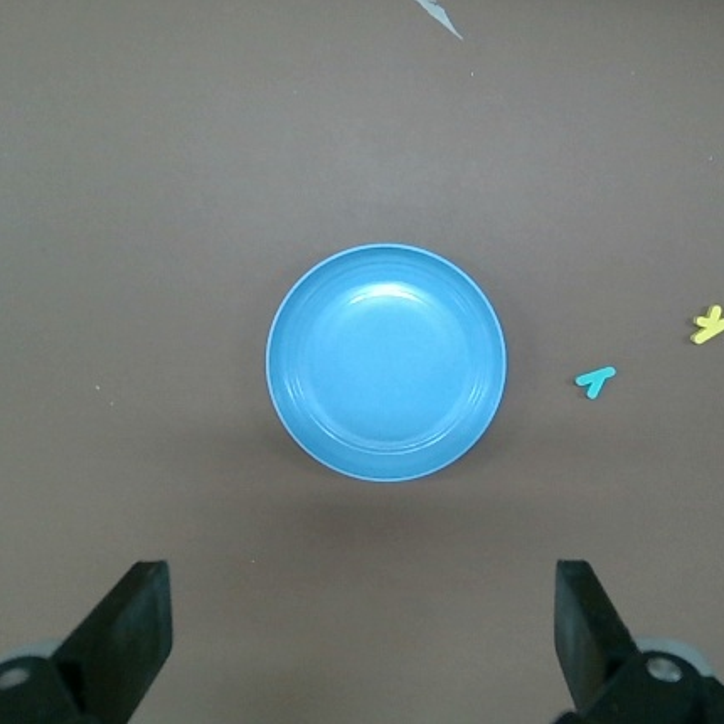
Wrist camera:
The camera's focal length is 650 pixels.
The gap between the jaw tips and the blue plate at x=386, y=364 is about 15 in.
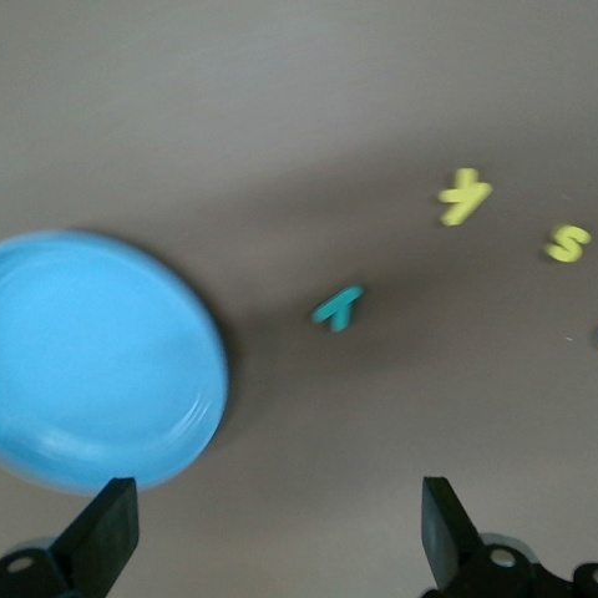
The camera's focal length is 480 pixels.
The gap between the jaw tips and the blue plate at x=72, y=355 is about 10 in.
